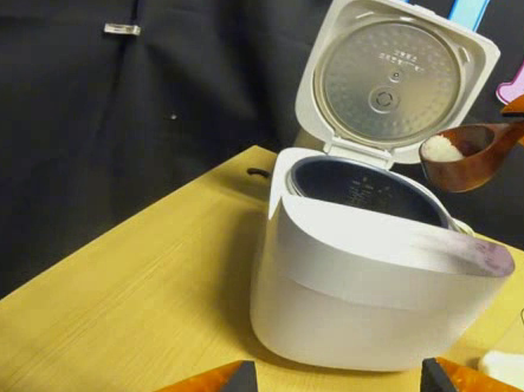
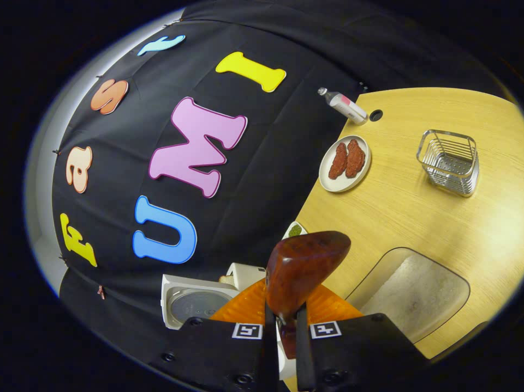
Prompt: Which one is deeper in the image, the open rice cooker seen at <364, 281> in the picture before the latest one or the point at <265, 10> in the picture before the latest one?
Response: The point at <265, 10> in the picture before the latest one.

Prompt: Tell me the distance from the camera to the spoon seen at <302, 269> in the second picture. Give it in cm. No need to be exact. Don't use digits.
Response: Seven centimetres.

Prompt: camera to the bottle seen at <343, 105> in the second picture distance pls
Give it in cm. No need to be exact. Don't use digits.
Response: Forty-two centimetres.

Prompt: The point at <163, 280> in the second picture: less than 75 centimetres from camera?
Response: Yes.

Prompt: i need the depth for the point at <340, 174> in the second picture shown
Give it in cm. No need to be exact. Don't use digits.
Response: Fifty-one centimetres.

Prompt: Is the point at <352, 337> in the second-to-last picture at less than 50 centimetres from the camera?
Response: Yes.

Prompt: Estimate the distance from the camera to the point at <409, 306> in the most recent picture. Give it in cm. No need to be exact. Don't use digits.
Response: Sixteen centimetres.

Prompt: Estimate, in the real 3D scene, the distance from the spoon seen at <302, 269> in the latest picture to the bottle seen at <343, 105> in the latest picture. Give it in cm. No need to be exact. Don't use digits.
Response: Fifty-four centimetres.

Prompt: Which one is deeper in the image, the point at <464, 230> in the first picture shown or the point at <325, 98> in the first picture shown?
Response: The point at <464, 230> in the first picture shown.

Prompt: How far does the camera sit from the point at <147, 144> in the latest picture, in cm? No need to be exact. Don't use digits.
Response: Fifty-six centimetres.

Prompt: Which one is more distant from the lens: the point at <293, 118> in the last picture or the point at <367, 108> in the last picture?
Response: The point at <293, 118> in the last picture.

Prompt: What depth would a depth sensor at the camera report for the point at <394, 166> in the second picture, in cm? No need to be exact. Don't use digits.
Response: Thirty-four centimetres.

